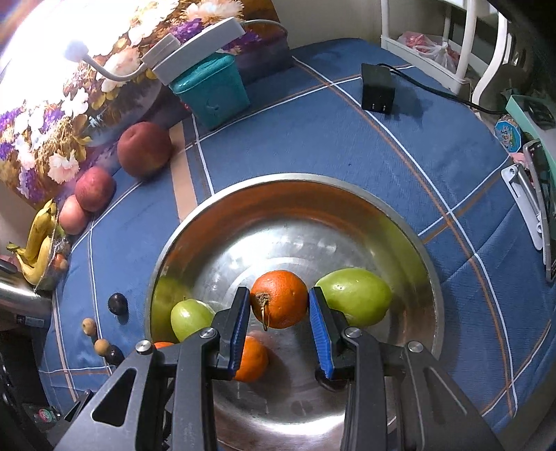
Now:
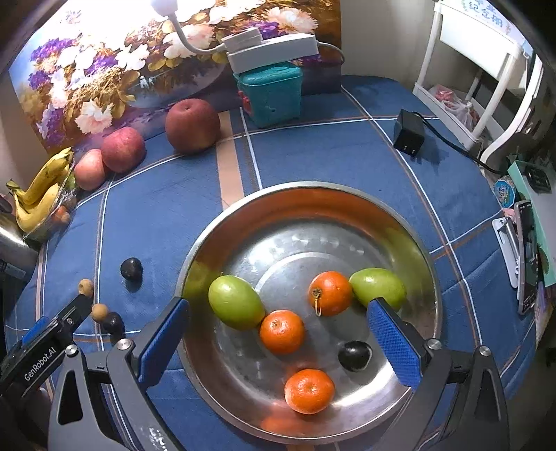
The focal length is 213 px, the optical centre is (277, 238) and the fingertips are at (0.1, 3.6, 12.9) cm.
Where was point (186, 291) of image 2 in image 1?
[155, 322]
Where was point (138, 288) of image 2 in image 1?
[127, 320]
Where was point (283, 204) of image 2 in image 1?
[231, 211]
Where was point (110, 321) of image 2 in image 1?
[110, 354]
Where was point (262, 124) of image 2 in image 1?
[211, 125]
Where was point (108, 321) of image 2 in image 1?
[109, 354]
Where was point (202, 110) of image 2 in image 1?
[144, 133]
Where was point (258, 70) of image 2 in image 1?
[186, 73]
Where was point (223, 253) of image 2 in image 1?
[185, 275]
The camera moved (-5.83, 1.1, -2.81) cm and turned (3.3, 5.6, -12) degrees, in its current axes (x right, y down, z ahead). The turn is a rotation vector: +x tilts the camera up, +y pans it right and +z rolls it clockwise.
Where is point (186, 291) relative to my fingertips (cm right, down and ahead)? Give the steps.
In image 1: (155, 322)
Lens distortion: too large to triangulate
Estimated depth ≈ 16.8 cm
Right of the camera ≈ -7.8 cm
Down from the camera ≈ 4.6 cm
Offset = (right, down, depth) − fingertips = (-7.8, 4.6, 16.8) − (0.1, 3.6, 12.9) = (-7.9, 1.0, 3.9) cm
Between the fingers? no
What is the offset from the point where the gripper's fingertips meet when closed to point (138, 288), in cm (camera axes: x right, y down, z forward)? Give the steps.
In image 1: (127, 320)
Lens distortion: too large to triangulate
Estimated depth ≈ 19.9 cm
Right of the camera ≈ -15.6 cm
Down from the camera ≈ 5.7 cm
Offset = (right, down, depth) − fingertips = (-15.6, 5.7, 19.9) − (0.1, 3.6, 12.9) = (-15.7, 2.1, 7.0) cm
Between the fingers? no
